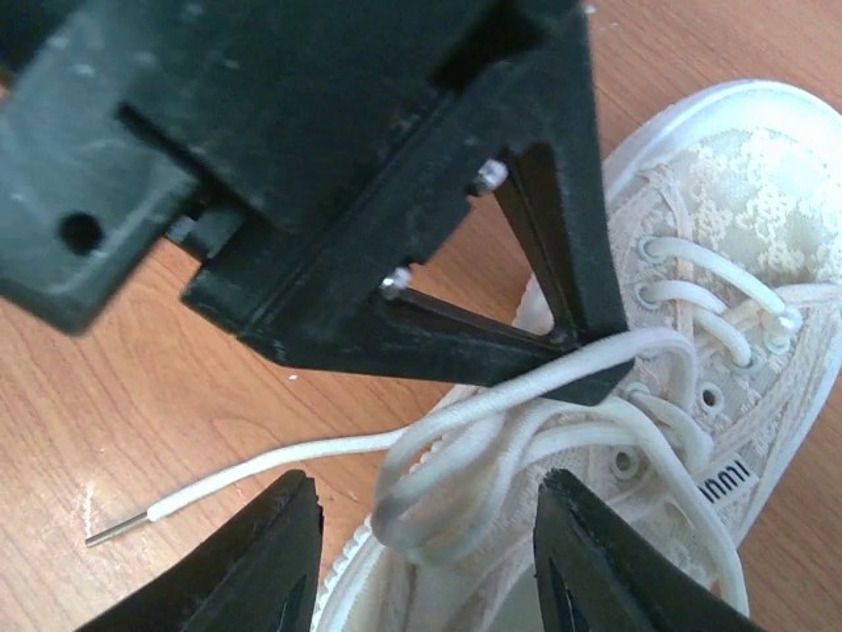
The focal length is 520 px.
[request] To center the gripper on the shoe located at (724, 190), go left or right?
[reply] right
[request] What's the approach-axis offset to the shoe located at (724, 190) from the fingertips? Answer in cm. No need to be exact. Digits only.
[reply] 10
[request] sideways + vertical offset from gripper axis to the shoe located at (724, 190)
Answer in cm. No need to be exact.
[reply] right 9, up 4
